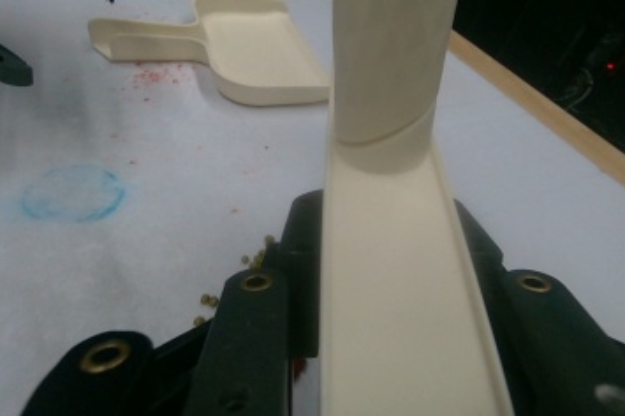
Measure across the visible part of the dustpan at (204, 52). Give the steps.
Physical size ≈ 17.7 cm
Endpoints: (102, 52), (312, 52)
Size in pixels = 312 - 102 = 210 px
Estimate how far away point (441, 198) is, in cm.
9.0
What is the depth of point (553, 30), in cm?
138.4
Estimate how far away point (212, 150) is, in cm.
25.5
